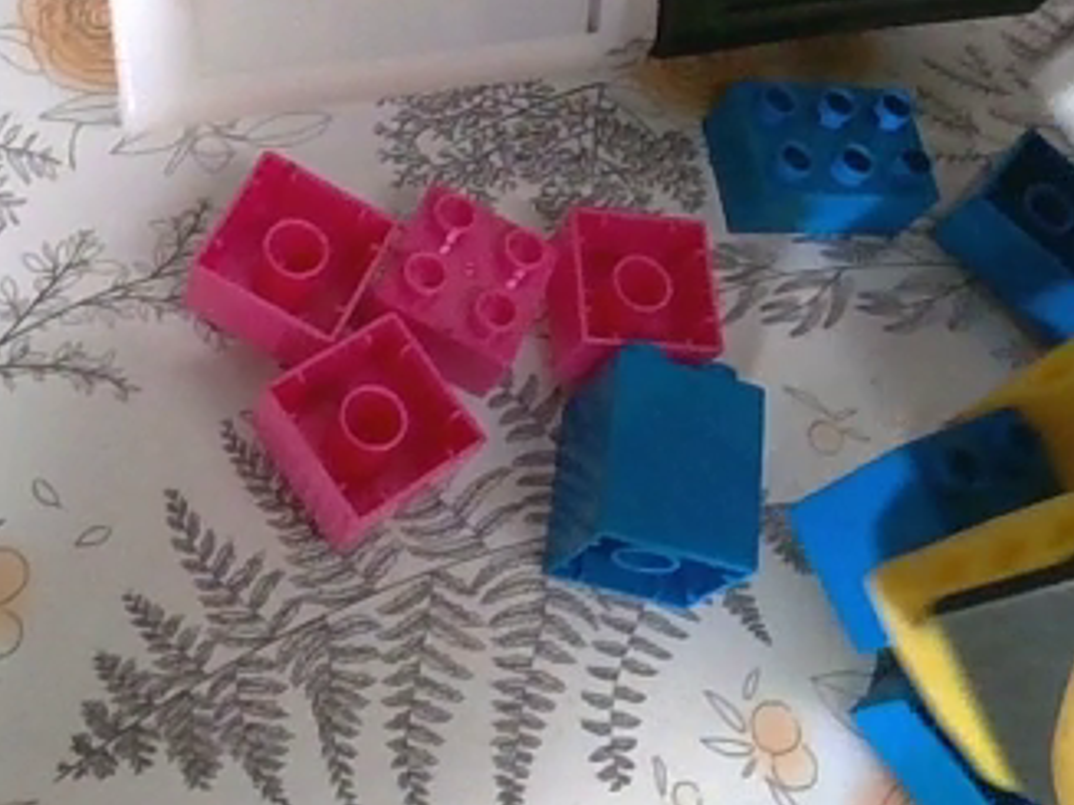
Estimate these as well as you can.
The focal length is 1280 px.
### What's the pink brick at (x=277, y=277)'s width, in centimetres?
3.1 centimeters

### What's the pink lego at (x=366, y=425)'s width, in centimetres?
3.6 centimeters

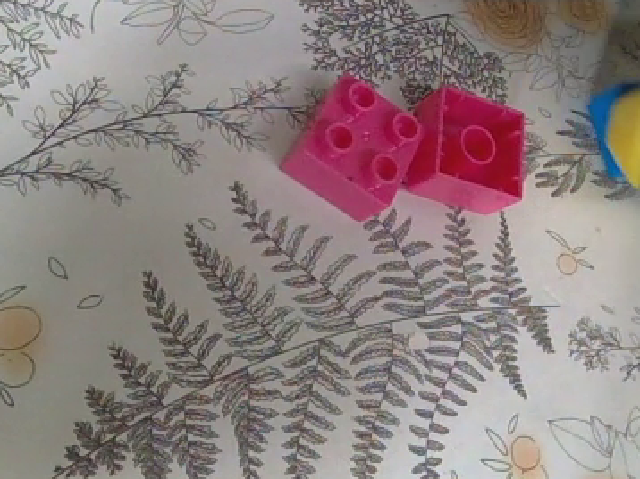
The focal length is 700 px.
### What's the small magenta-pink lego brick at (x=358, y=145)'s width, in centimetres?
3.1 centimeters

